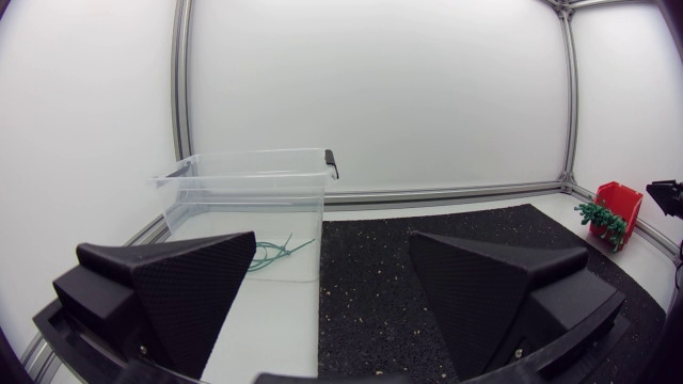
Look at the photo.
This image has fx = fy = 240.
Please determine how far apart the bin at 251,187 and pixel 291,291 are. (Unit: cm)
16.3
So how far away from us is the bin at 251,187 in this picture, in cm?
28.5
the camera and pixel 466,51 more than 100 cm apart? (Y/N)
N
